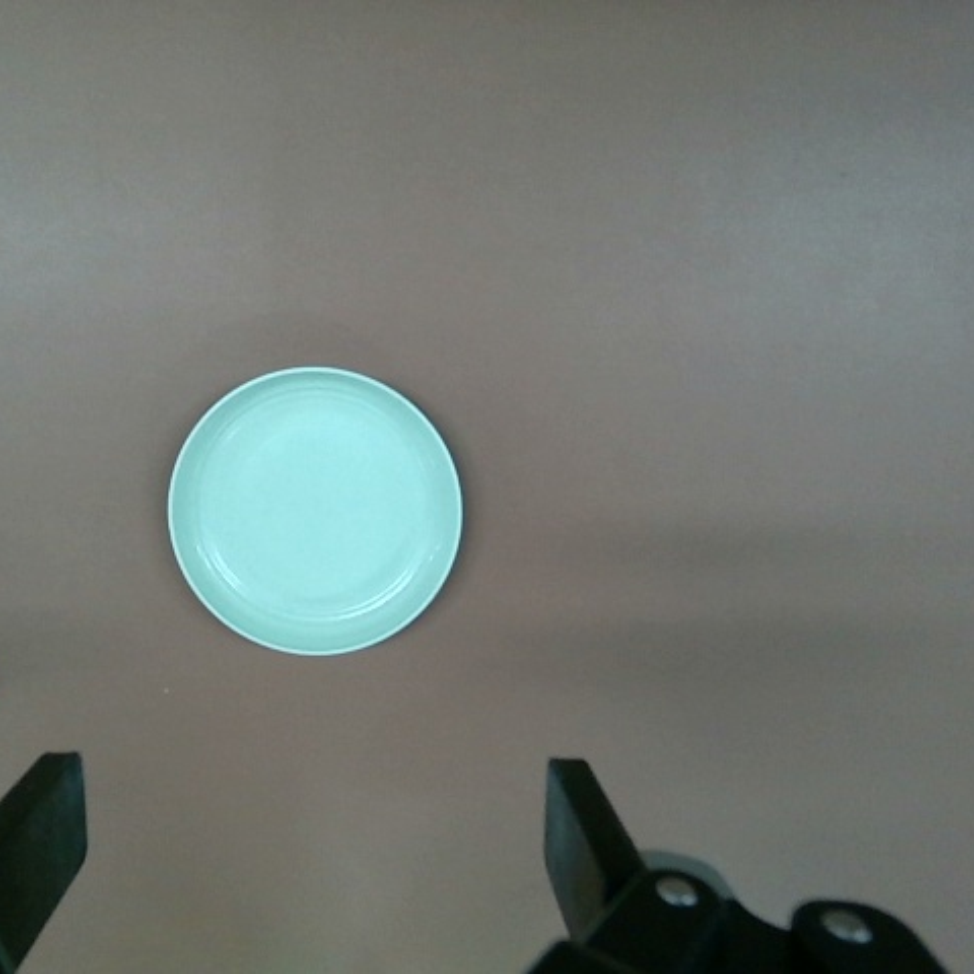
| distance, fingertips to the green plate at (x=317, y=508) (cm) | 39.1 |
